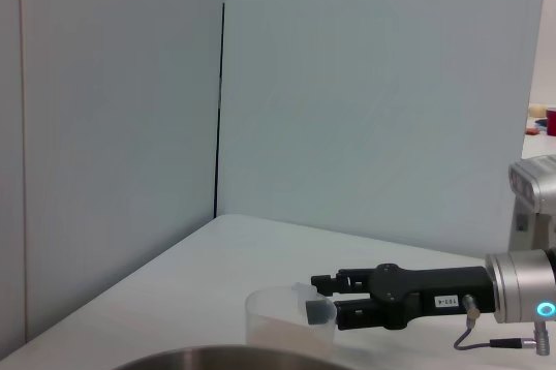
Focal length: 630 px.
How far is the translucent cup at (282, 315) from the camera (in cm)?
48.6
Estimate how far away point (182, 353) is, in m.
0.400
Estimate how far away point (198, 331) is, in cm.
60.2
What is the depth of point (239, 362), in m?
0.405
